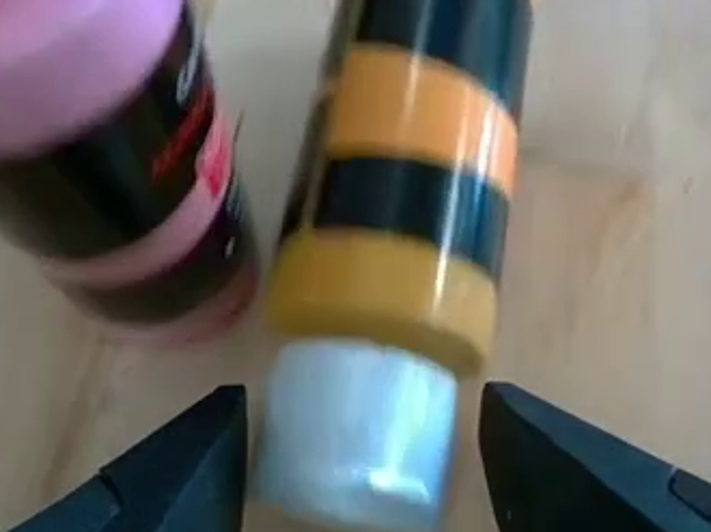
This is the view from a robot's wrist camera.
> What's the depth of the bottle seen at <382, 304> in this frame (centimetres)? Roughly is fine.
9
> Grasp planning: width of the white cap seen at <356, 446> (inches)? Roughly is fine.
1
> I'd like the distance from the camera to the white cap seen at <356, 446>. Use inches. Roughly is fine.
3
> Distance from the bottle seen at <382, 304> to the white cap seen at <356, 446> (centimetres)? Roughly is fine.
2
